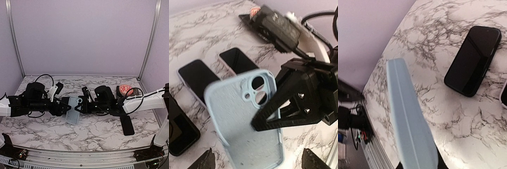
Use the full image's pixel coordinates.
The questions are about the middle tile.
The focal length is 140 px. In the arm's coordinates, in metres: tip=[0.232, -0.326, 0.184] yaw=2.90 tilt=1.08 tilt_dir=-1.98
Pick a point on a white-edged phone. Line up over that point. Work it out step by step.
White-edged phone: pixel (199, 80)
Going straight down, the gripper lands at: (238, 163)
Error right in the picture ~ -0.090 m
Error up in the picture ~ 0.174 m
Picture right, in the arm's axes = (cos(yaw), sin(yaw)) = (cos(2.90), sin(2.90)) = (-0.971, 0.239)
Picture up, in the arm's axes = (-sin(yaw), cos(yaw)) = (-0.239, -0.971)
Move = error right * picture right + error up * picture up = -0.090 * (-0.971, 0.239) + 0.174 * (-0.239, -0.971) = (0.046, -0.190) m
Goal = tip + move = (0.232, -0.326) + (0.046, -0.190) = (0.278, -0.516) m
Distance to move = sqrt(0.046**2 + (-0.190)**2) = 0.195 m
Lined up already (within 0.02 m)? 0.195 >= 0.02, so no
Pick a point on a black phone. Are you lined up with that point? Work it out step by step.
Black phone: pixel (170, 120)
Going straight down, the gripper lands at: (238, 163)
Error right in the picture ~ -0.131 m
Error up in the picture ~ 0.071 m
Picture right, in the arm's axes = (cos(yaw), sin(yaw)) = (cos(2.90), sin(2.90)) = (-0.971, 0.239)
Picture up, in the arm's axes = (-sin(yaw), cos(yaw)) = (-0.239, -0.971)
Move = error right * picture right + error up * picture up = -0.131 * (-0.971, 0.239) + 0.071 * (-0.239, -0.971) = (0.110, -0.100) m
Goal = tip + move = (0.232, -0.326) + (0.110, -0.100) = (0.342, -0.426) m
Distance to move = sqrt(0.110**2 + (-0.100)**2) = 0.149 m
Lined up (within 0.02 m)? 0.149 >= 0.02, so no
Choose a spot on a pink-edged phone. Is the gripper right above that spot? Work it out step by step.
Pink-edged phone: pixel (238, 62)
Going straight down, the gripper lands at: (238, 163)
Error right in the picture ~ -0.003 m
Error up in the picture ~ 0.256 m
Picture right, in the arm's axes = (cos(yaw), sin(yaw)) = (cos(2.90), sin(2.90)) = (-0.971, 0.239)
Picture up, in the arm's axes = (-sin(yaw), cos(yaw)) = (-0.239, -0.971)
Move = error right * picture right + error up * picture up = -0.003 * (-0.971, 0.239) + 0.256 * (-0.239, -0.971) = (-0.058, -0.249) m
Goal = tip + move = (0.232, -0.326) + (-0.058, -0.249) = (0.174, -0.575) m
Distance to move = sqrt((-0.058)**2 + (-0.249)**2) = 0.256 m
Lined up (within 0.02 m)? 0.256 >= 0.02, so no
